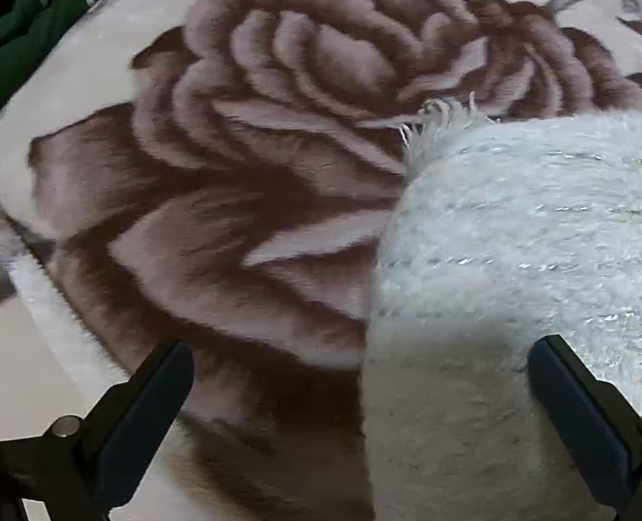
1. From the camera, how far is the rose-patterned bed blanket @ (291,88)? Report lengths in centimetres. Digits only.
25.4
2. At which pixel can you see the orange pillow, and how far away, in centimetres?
Not in view.
